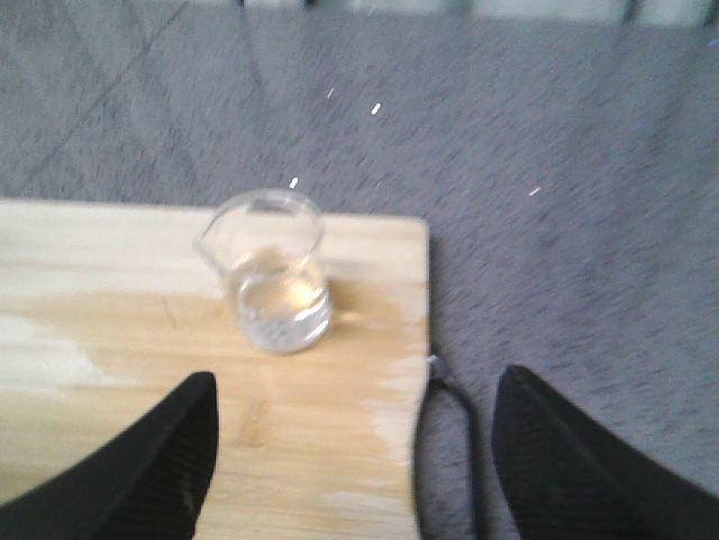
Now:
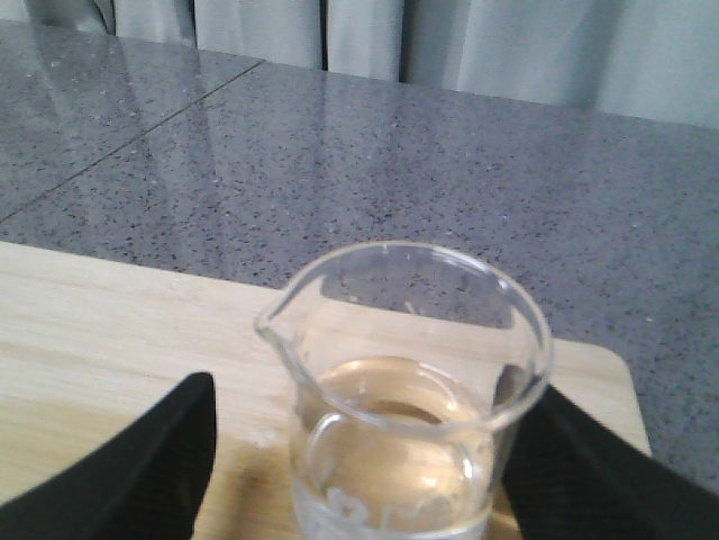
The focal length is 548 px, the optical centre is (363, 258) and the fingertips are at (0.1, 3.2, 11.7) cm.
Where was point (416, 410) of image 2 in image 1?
[283, 267]
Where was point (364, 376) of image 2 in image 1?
[254, 260]
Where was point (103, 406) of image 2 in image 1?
[132, 289]
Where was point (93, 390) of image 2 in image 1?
[124, 282]
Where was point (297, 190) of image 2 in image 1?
[229, 127]
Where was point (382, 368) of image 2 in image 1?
[262, 253]
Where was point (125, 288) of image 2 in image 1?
[121, 222]
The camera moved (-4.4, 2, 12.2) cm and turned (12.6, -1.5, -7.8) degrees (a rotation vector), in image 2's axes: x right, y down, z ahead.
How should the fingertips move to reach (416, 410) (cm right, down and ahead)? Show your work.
Match in image 1: (283, 267)
Lens distortion: small
Corrected for the turn = (283, 267) rotated by (-12.6, 1.5, 7.8) degrees = (287, 379)
Shift in x = 287 − 416 = -129 px
Pixels from centre = 287 − 363 = -76 px
Depth = (focal length × move right − pixels from centre × move ahead) / shift = (548 × (-4.4) − (-76) × 12.2) / (-129) = (-2411.2 − (-927.2)) / (-129) = -1484 / (-129) = 11.5 cm
Right of the camera = (x − centre x) × depth / focal length = (416 − 363) × 11.5 / 548 = 1.1 cm
Down from the camera = (y − centre y) × depth / focal length = (410 − 258) × 11.5 / 548 = 3.2 cm
Offset = (right, down, depth) − fingertips = (1.1, 3.2, 11.5) − (0.1, 3.2, 11.7) = (1.0, 0.0, -0.2) cm
Between the fingers? yes
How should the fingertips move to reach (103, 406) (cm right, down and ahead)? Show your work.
Match in image 1: (132, 289)
Lens distortion: small
Corrected for the turn = (132, 289) rotated by (-12.6, 1.5, 7.8) degrees = (131, 380)
Shift in x = 131 − 103 = 28 px
Pixels from centre = 131 − 363 = -232 px
Depth = (focal length × move right − pixels from centre × move ahead) / shift = (548 × (-4.4) − (-232) × 12.2) / 28 = (-2411.2 − (-2830.4)) / 28 = 419.2 / 28 = 15.0 cm
Right of the camera = (x − centre x) × depth / focal length = (103 − 363) × 15.0 / 548 = -7.1 cm
Down from the camera = (y − centre y) × depth / focal length = (406 − 258) × 15.0 / 548 = 4.1 cm
Offset = (right, down, depth) − fingertips = (-7.1, 4.1, 15.0) − (0.1, 3.2, 11.7) = (-7.2, 0.9, 3.3) cm
Between the fingers? no
